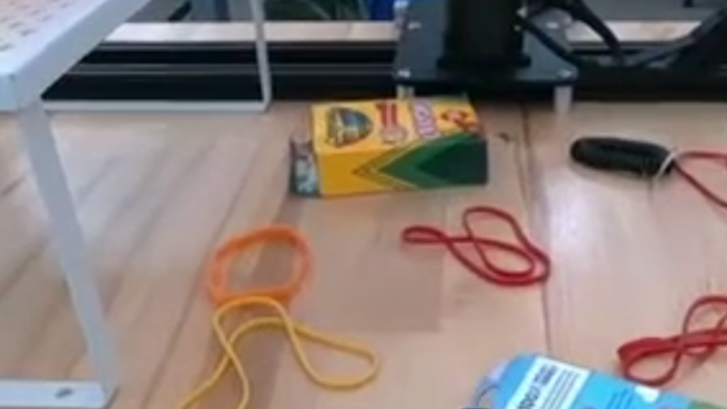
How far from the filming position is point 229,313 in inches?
14.93

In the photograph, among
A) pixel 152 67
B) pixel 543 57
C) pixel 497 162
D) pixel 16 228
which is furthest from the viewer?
pixel 152 67

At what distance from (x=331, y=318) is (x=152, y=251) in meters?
0.114

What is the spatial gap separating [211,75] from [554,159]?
0.250 m

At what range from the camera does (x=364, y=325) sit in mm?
366

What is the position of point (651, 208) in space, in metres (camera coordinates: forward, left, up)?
(0.443, -0.156, -0.002)

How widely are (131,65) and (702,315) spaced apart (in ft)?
1.453

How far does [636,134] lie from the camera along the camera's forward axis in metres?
0.526

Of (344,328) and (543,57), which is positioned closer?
(344,328)

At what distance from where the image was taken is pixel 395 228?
1.436 feet

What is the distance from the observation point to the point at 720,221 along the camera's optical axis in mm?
428

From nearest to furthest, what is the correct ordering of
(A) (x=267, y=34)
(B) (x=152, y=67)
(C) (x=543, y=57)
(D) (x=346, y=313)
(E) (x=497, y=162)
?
1. (D) (x=346, y=313)
2. (E) (x=497, y=162)
3. (C) (x=543, y=57)
4. (B) (x=152, y=67)
5. (A) (x=267, y=34)

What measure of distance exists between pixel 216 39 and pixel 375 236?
0.984 ft

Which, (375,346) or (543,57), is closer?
(375,346)

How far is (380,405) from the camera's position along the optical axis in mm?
318

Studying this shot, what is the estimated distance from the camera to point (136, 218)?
0.463 meters

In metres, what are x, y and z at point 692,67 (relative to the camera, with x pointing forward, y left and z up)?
(0.564, -0.224, 0.092)

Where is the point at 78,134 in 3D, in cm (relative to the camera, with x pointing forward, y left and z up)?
(56.8, 18.6, 4.4)

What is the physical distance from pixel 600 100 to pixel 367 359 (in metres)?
0.311

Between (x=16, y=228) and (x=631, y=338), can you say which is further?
(x=16, y=228)

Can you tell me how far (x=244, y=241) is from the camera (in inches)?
16.90

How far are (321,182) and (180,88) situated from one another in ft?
0.613

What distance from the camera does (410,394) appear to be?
32.3 centimetres
